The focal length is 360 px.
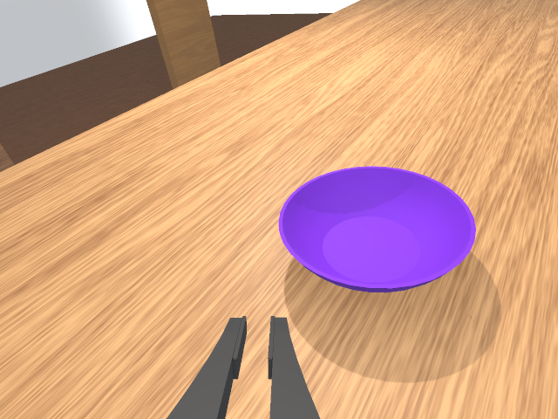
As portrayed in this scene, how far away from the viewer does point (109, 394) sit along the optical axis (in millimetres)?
227

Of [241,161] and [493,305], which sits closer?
[493,305]

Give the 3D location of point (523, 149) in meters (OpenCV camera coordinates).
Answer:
(0.263, -0.064, 0.389)

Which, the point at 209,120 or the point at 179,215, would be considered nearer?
the point at 179,215

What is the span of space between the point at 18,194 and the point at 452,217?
1.599 feet

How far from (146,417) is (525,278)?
26.8 cm

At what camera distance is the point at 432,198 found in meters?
0.301

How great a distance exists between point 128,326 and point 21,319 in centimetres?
9.4

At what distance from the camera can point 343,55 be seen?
74.9 centimetres

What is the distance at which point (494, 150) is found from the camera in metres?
0.394

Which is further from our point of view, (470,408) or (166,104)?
(166,104)

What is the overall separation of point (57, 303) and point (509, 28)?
0.928 meters

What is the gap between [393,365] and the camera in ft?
0.720

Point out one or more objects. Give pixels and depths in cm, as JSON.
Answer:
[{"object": "bowl", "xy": [377, 228], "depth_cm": 31.2}]

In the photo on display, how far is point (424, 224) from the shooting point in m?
0.299

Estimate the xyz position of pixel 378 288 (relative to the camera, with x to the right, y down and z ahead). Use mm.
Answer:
(61, 48, 222)

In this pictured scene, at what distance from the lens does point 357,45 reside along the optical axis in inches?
31.25

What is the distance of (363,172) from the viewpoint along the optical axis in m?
0.331
